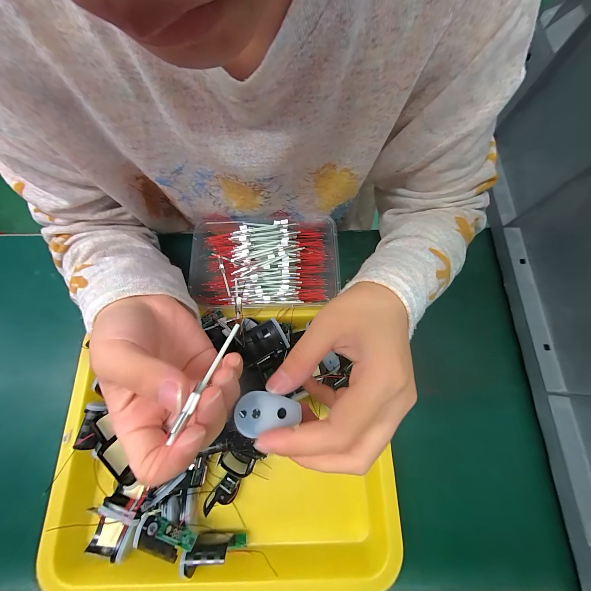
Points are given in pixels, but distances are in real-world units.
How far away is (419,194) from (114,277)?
0.28m

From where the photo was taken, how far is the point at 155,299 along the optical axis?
0.17m

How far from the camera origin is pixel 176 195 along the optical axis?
0.25 meters

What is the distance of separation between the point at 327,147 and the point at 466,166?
0.13 meters

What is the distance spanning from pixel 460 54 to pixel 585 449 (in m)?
0.36

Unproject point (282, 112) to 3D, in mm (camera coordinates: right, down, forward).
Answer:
(-10, -137, 188)

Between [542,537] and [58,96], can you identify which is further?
[542,537]

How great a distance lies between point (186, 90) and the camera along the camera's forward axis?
0.17 meters

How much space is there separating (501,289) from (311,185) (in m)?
0.27

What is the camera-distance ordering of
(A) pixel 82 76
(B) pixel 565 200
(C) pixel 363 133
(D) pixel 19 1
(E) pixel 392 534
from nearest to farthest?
1. (D) pixel 19 1
2. (A) pixel 82 76
3. (C) pixel 363 133
4. (E) pixel 392 534
5. (B) pixel 565 200

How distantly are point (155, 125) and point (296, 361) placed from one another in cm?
20.8

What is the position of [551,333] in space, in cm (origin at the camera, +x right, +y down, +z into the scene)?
(27.8, 4.1, 27.2)

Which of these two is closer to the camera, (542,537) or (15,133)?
(15,133)

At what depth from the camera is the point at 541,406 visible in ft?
0.87

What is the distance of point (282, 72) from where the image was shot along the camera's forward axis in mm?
158

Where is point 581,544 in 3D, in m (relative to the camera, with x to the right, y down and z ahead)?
(0.260, 0.226, 0.227)

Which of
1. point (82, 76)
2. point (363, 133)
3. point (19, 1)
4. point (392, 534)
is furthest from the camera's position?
point (392, 534)

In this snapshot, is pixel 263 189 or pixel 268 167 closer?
pixel 268 167

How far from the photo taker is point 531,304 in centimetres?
29.3

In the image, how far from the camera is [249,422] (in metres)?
0.13

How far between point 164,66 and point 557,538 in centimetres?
51.8

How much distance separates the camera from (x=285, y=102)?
0.597 feet

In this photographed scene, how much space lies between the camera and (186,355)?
0.17 m
